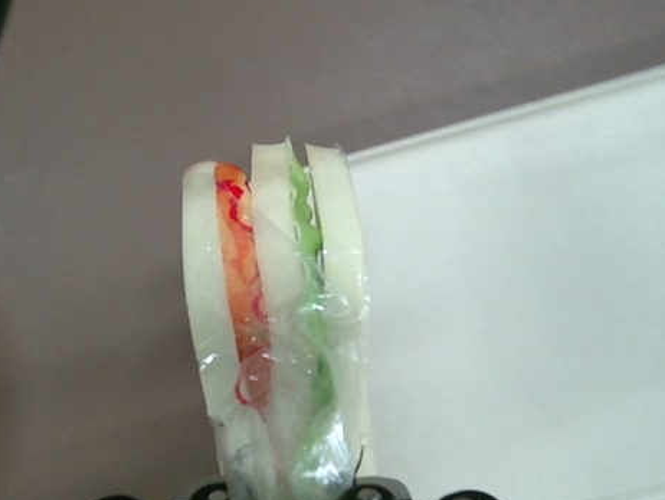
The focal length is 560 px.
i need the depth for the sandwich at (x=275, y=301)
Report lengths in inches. The sandwich at (x=275, y=301) sits about 5.2 in away.
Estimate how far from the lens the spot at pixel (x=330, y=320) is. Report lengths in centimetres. 13.5 cm or so.
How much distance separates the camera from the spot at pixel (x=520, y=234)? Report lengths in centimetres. The camera is 32.8 cm from the spot at pixel (x=520, y=234).
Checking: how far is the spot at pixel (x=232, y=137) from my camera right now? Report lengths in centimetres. I'd estimate 33.6 cm.
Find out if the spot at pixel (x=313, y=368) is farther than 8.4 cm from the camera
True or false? true
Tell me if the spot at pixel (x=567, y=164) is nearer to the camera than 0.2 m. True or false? false
